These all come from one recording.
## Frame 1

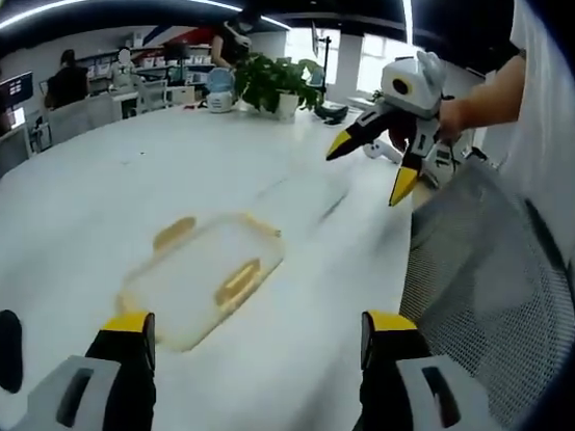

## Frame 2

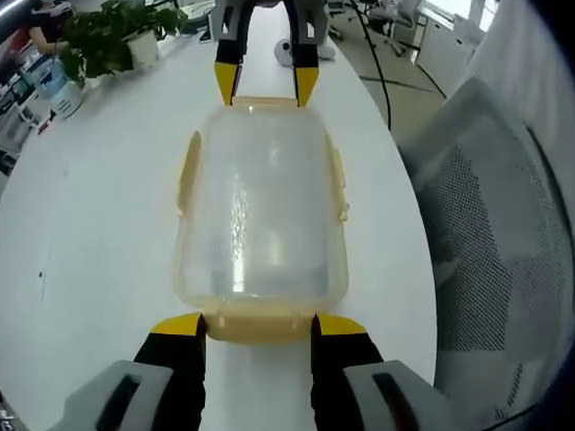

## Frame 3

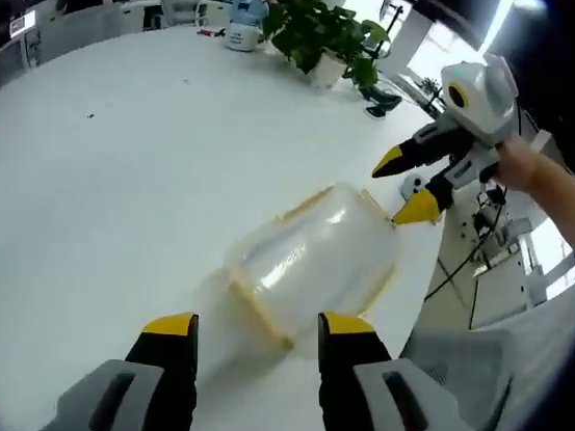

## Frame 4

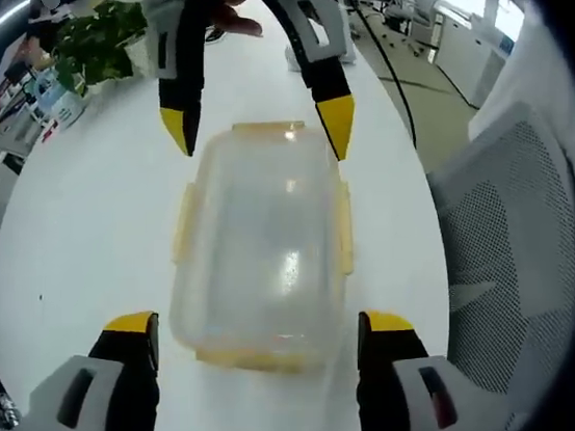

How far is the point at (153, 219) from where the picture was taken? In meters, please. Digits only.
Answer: 0.225
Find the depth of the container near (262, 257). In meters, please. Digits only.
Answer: 0.204
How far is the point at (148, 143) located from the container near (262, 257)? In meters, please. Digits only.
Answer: 0.255
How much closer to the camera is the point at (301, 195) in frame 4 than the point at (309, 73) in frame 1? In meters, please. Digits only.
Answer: 0.566
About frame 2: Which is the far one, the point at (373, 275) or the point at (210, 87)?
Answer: point at (210, 87)
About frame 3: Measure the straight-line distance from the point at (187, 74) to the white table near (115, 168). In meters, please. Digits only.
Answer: 0.299
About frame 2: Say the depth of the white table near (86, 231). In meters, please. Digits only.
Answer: 0.222
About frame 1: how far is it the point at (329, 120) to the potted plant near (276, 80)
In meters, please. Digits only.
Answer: 0.298
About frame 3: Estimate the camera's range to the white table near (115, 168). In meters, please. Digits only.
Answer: 0.209
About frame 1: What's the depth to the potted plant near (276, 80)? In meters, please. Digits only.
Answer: 0.705
